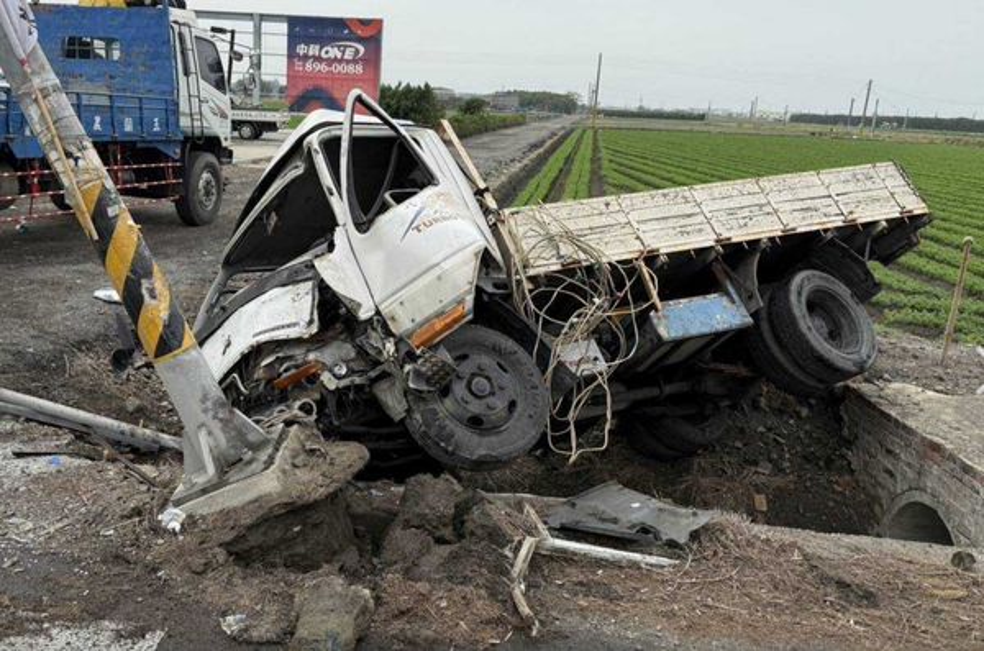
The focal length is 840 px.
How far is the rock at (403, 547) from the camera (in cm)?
387.5
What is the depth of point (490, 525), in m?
4.00
